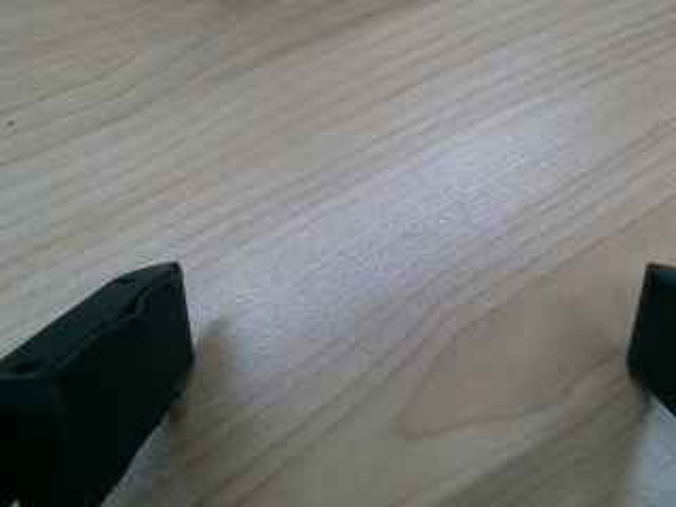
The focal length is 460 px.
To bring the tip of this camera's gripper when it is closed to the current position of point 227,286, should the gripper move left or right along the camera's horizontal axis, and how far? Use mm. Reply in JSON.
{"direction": "left", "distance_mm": 41}

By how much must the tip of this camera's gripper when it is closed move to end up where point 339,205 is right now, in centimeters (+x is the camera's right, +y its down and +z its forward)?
(-1.6, -1.9, 0.0)

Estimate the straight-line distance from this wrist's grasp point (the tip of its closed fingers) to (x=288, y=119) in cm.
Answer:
5.5

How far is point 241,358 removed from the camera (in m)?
0.10

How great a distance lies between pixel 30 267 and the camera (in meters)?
0.11

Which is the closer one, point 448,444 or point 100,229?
point 448,444

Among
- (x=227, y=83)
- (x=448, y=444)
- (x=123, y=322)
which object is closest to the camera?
(x=123, y=322)

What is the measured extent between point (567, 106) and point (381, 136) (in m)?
0.05

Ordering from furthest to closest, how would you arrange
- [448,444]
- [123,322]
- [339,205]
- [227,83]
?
[227,83] → [339,205] → [448,444] → [123,322]

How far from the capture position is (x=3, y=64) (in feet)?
0.46

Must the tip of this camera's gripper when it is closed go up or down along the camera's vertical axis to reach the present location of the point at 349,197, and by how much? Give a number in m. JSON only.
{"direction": "up", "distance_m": 0.021}

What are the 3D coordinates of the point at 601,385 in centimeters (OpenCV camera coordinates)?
(5.4, 2.7, 9.0)

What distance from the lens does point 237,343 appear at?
9.9 centimetres

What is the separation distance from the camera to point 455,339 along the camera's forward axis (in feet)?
0.32

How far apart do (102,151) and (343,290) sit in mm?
76

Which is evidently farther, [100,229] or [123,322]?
[100,229]

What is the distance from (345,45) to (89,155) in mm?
79

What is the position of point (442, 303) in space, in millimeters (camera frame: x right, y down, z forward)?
(23, 11, 100)

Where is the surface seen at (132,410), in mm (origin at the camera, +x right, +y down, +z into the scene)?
(-30, 23, 69)

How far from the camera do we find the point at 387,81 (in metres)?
0.13

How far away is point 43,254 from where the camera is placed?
11.1 cm

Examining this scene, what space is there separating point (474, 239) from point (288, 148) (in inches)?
2.10

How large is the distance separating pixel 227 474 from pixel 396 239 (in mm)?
60

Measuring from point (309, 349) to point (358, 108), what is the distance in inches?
2.70

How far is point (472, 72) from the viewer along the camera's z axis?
132 millimetres

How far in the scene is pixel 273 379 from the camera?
9.5 cm

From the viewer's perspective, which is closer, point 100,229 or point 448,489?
point 448,489
